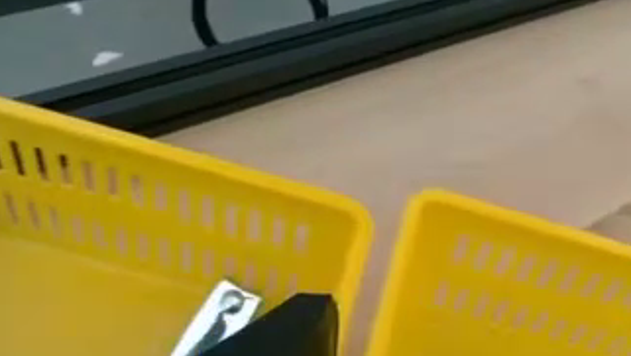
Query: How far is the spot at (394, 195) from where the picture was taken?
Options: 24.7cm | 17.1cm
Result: 24.7cm
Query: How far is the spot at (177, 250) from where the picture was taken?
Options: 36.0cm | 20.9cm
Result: 20.9cm
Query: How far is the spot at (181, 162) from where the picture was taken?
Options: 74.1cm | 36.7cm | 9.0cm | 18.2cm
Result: 18.2cm
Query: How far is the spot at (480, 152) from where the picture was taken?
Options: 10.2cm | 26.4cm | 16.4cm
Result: 26.4cm
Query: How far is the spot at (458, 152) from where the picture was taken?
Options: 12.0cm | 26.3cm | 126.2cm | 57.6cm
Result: 26.3cm
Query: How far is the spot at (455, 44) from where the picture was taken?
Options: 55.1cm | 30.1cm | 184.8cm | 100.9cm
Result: 30.1cm
